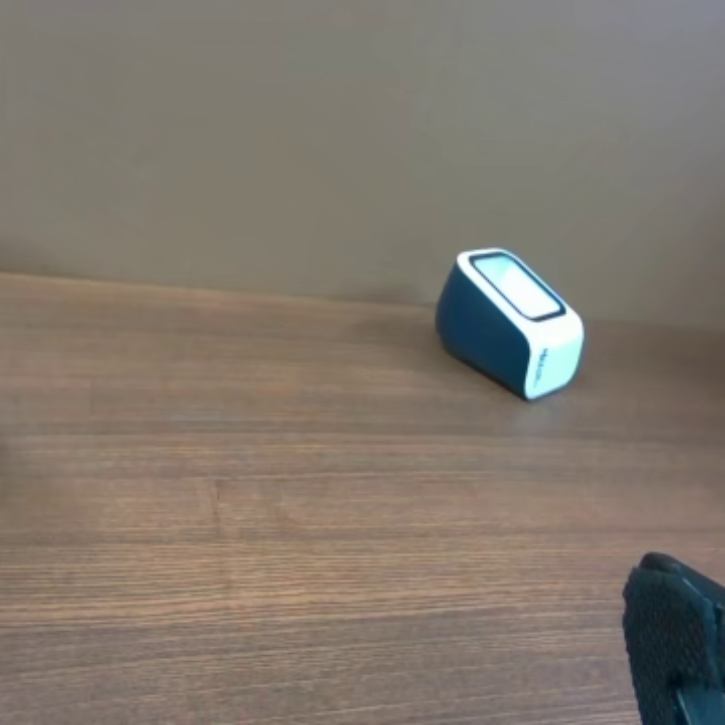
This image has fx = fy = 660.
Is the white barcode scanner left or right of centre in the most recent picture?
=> right
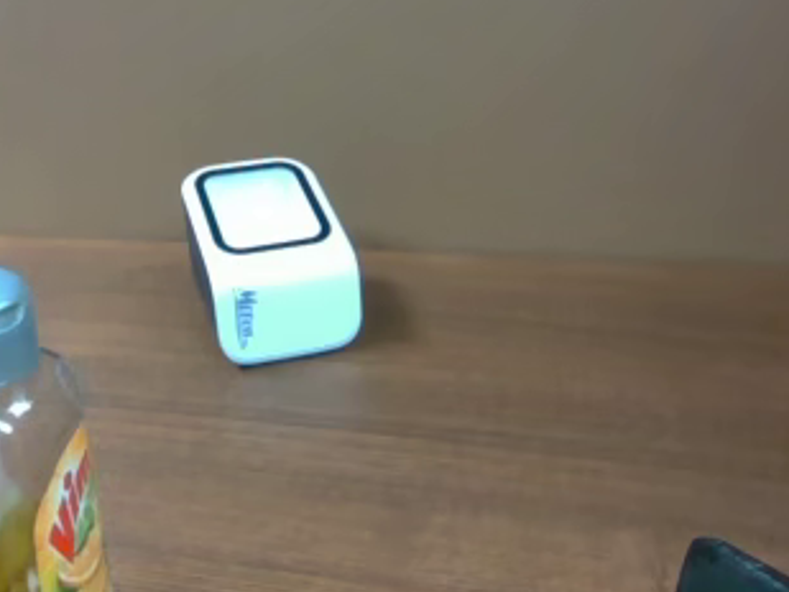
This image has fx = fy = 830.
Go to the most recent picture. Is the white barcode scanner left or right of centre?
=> left
